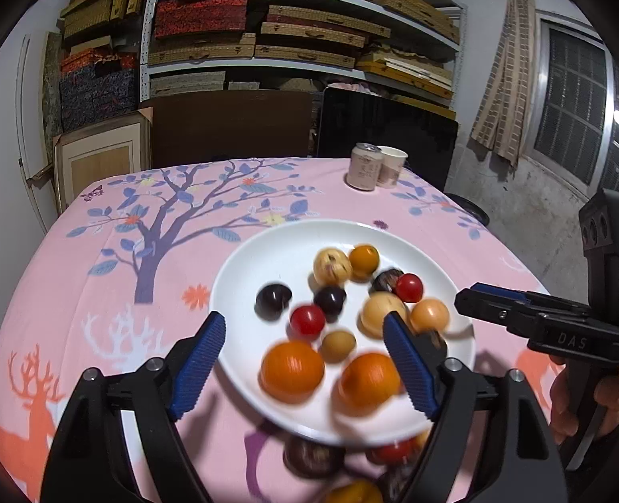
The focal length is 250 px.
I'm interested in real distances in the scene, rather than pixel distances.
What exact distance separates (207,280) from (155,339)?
0.09 meters

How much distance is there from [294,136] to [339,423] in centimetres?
128.1

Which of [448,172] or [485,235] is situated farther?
[448,172]

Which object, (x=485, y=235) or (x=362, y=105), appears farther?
(x=362, y=105)

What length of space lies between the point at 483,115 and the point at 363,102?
2.755 ft

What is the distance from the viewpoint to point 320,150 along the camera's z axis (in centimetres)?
120.6

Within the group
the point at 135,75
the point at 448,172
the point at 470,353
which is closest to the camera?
the point at 470,353

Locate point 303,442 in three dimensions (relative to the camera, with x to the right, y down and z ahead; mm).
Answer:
(-3, 128, 128)

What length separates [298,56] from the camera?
945mm

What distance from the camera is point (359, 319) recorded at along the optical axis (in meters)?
0.23

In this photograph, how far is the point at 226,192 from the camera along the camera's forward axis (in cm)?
41.5

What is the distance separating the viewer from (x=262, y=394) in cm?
14.2

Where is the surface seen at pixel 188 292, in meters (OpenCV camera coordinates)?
(-0.127, 0.043, 0.233)

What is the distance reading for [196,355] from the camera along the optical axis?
8.2cm

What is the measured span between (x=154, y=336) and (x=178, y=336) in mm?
25

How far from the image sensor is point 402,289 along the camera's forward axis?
0.22m

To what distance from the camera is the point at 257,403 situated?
13.0cm

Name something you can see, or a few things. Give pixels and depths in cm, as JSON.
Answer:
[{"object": "dark round fruit", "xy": [329, 299], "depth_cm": 21.7}, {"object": "pink deer cloth", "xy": [107, 268], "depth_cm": 22.8}, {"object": "white plate", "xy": [262, 245], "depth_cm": 26.5}]
